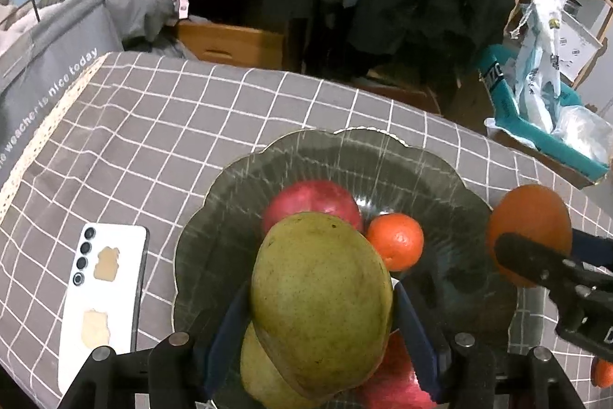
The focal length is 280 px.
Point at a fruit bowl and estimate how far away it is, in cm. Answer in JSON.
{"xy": [387, 175], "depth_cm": 25.8}
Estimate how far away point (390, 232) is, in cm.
20.1
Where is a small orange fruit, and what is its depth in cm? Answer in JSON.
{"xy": [534, 212], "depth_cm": 11.9}
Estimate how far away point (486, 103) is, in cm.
45.2
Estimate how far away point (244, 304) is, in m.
0.101
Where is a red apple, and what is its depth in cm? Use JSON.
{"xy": [305, 196], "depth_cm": 18.2}
